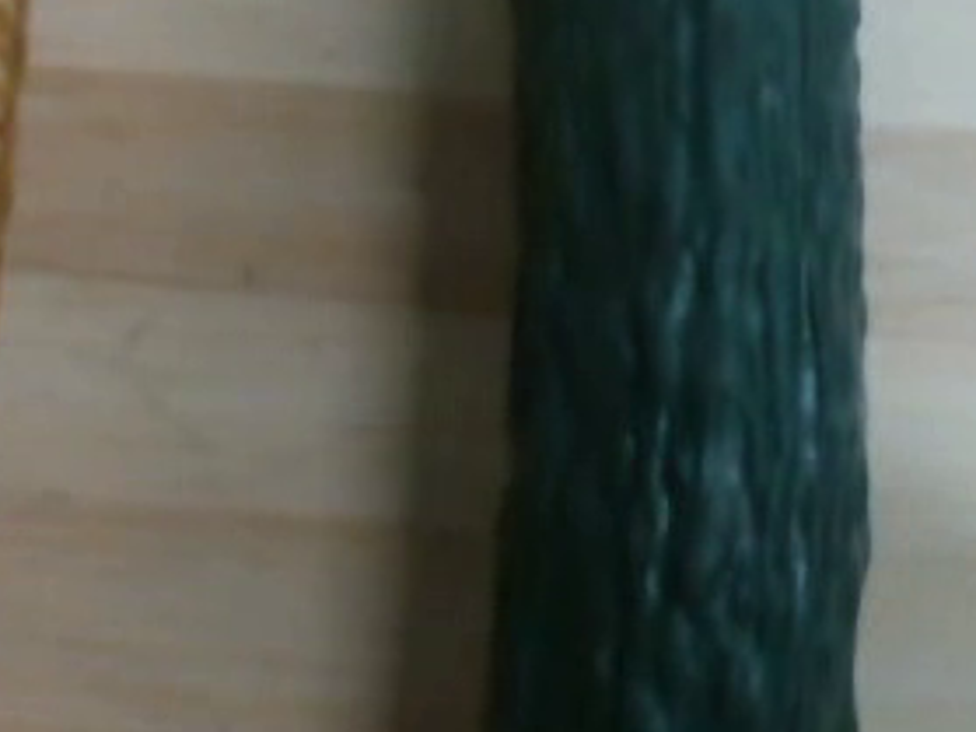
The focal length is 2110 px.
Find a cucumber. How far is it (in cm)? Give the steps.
Pixel: (683, 509)
Edge pixels: (512, 392), (862, 398)
Apparent size = √((862 − 512)² + (398 − 392)²) = 350 px
Real size ≈ 3.3 cm
Distance from the camera = focal length × real size ÷ apparent size = 2110 × 3.3 ÷ 350 = 19.9 cm
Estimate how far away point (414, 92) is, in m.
0.234
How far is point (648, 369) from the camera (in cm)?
19.2
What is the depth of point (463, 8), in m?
0.236
